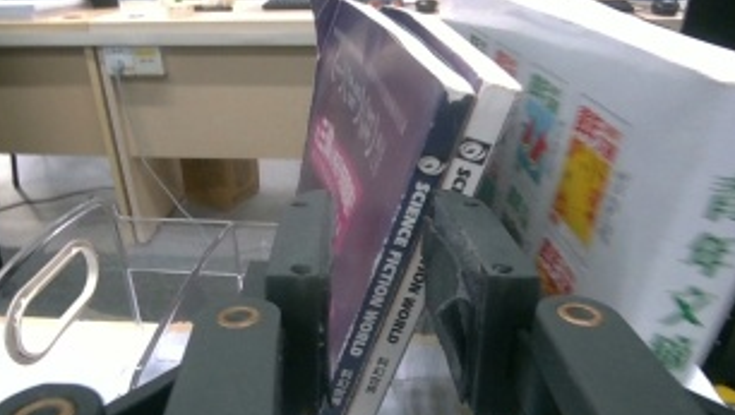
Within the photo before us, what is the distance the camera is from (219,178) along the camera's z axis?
1864 mm

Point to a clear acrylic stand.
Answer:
(68, 296)

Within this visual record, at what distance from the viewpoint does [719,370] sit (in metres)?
1.29

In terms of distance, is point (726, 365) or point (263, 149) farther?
point (263, 149)

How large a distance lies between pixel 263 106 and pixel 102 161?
3.948 ft

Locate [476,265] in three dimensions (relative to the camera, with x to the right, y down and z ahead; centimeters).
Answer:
(1.6, 0.9, 7.9)

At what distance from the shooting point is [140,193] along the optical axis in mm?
1662

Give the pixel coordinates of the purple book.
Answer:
(366, 111)

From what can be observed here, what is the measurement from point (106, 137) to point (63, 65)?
231mm

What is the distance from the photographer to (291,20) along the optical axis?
1.37 metres

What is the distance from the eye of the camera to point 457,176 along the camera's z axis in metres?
0.11

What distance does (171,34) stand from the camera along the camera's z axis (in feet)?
4.50

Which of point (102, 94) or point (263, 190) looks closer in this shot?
point (102, 94)

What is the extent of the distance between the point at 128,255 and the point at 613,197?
30.9cm

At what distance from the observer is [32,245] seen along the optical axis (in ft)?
0.80

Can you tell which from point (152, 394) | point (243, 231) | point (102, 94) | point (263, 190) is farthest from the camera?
point (263, 190)

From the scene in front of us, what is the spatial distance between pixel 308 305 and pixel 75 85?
5.401 feet

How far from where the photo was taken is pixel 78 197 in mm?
2012

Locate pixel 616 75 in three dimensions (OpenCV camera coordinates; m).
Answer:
(0.052, -0.028, 0.112)

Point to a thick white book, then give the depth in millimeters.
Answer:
(644, 149), 103 millimeters
